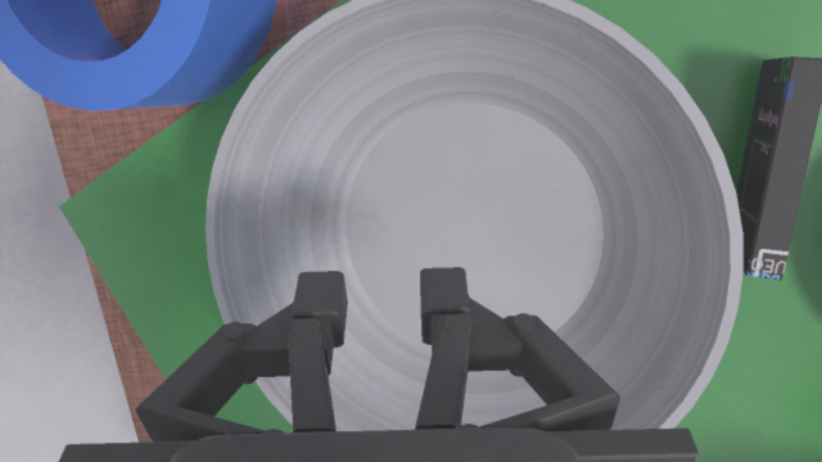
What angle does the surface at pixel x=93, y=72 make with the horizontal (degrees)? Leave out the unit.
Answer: 0
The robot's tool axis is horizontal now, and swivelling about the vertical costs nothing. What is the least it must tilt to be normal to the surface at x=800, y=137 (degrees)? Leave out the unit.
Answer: 90
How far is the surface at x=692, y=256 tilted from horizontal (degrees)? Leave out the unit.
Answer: 53
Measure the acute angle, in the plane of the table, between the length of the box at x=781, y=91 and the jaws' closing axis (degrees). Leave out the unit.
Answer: 84
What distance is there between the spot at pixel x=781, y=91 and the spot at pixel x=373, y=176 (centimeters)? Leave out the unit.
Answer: 14.8
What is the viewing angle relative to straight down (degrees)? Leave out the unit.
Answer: 20
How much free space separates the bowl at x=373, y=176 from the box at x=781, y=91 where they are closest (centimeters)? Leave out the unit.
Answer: 1.3
